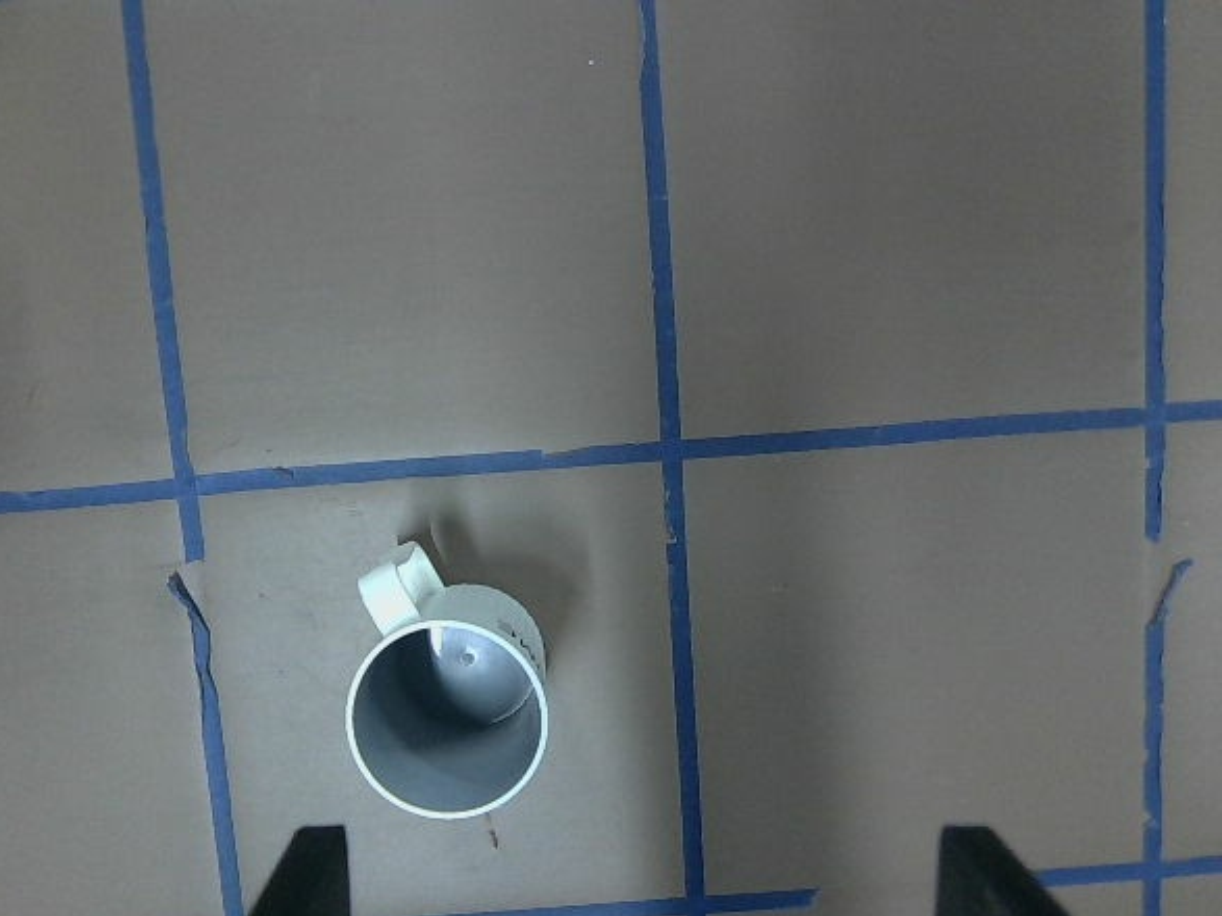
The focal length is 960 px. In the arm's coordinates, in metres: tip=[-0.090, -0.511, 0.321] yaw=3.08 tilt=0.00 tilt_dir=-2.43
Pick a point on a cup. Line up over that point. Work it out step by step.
Cup: at (446, 698)
Where the gripper would land: (585, 551)
Gap right in the picture: about -0.071 m
Gap up in the picture: about -0.073 m
Picture right, in the arm's axes = (cos(yaw), sin(yaw)) = (cos(3.08), sin(3.08)) = (-0.998, 0.062)
Picture up, in the arm's axes = (-sin(yaw), cos(yaw)) = (-0.062, -0.998)
Move = gap right * picture right + gap up * picture up = -0.071 * (-0.998, 0.062) + (-0.073) * (-0.062, -0.998) = (0.075, 0.068) m
Goal = tip + move = (-0.090, -0.511) + (0.075, 0.068) = (-0.015, -0.443) m
Distance to move = sqrt(0.075^2 + 0.068^2) = 0.101 m
Lined up before moving (within 0.02 m)? 0.101 >= 0.02, so no
